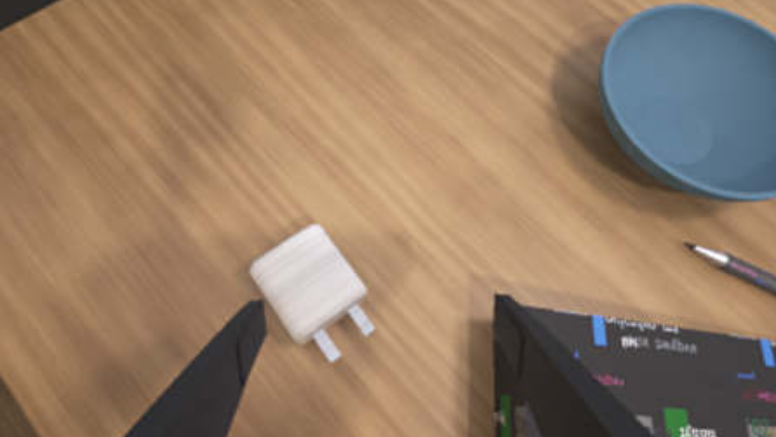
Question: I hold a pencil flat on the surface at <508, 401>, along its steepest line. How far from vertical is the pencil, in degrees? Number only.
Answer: 0

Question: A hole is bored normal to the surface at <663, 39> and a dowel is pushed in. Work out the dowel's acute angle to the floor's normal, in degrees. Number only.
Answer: 48

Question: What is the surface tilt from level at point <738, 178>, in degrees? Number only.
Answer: 38

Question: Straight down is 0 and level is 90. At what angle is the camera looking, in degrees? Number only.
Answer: 22

